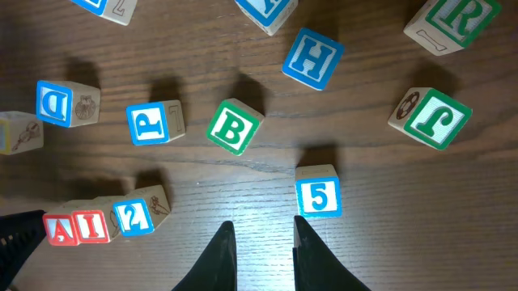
**If the arm must stay on the far side of the block at x=236, y=122 from the cube at x=316, y=53, which side of the block at x=236, y=122 should it be on, left or right?**
left

**If a card slides sideways across the lens and the cube at x=316, y=53 is still visible after the block at x=236, y=122 is hidden, which side did the card come from, left or right?**
left

